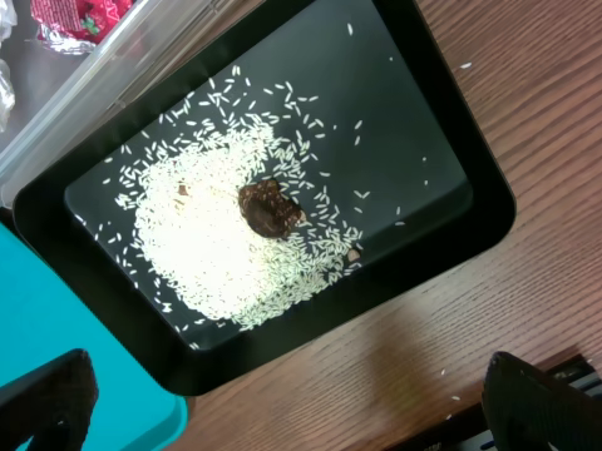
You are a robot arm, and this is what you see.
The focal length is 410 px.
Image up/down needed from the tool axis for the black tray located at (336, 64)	up
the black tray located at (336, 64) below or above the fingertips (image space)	above
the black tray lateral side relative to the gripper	right
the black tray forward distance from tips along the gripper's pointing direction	196 millimetres
